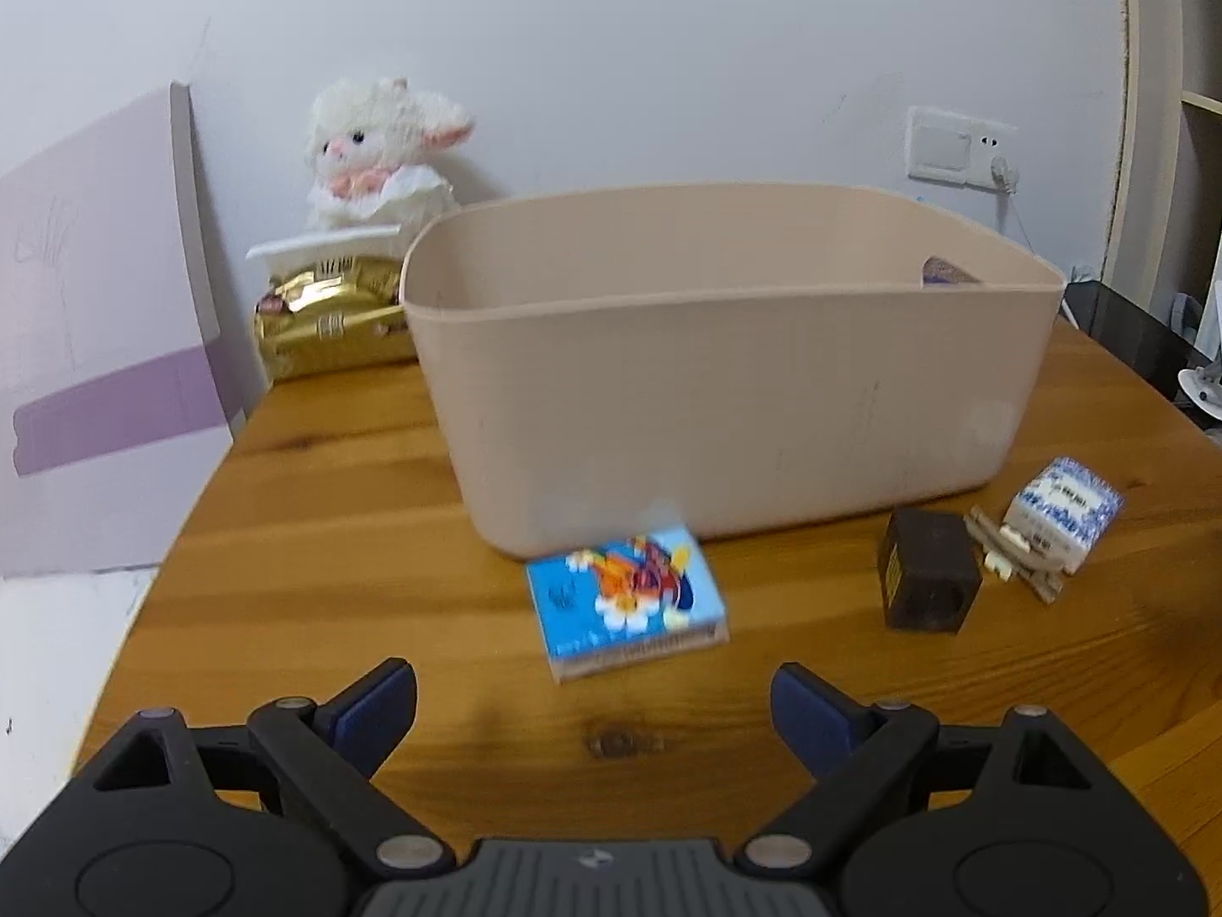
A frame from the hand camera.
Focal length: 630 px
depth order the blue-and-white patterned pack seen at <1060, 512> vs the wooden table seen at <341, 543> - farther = wooden table
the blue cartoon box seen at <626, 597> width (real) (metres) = 0.065
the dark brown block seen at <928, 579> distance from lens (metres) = 0.207
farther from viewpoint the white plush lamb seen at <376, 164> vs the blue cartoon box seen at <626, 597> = white plush lamb
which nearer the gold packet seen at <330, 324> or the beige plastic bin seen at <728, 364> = beige plastic bin
